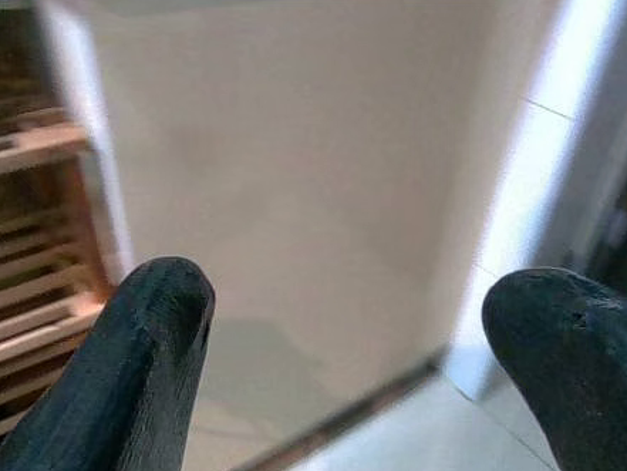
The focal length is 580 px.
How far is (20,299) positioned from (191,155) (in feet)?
0.816

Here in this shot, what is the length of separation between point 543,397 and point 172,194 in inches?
17.00

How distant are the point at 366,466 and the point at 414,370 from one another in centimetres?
20.0

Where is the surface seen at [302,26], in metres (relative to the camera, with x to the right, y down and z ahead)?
(-0.009, -0.166, 0.464)

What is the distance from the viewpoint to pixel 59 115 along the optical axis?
0.480 m

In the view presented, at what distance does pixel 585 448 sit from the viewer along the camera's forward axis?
0.075 m

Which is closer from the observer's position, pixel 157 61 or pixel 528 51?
pixel 157 61

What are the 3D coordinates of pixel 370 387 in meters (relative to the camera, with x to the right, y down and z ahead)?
(0.086, 0.230, 0.864)

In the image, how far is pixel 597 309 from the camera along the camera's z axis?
0.074m

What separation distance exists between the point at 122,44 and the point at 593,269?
2.464 feet

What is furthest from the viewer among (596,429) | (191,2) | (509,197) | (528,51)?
(509,197)

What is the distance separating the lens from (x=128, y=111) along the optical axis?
425 millimetres

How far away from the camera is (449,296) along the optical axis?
0.843m

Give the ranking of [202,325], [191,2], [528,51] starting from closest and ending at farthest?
[202,325] → [191,2] → [528,51]

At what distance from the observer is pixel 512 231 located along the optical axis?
827 mm

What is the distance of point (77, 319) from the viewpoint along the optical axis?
1.810 ft

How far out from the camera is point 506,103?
669 millimetres

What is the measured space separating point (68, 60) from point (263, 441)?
56.1cm

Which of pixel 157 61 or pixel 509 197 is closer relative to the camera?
pixel 157 61

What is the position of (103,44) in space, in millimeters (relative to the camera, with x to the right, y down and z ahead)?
(-141, -128, 391)

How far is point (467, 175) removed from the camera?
70.3 centimetres

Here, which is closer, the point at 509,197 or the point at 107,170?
the point at 107,170

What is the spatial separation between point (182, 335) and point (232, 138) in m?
0.417
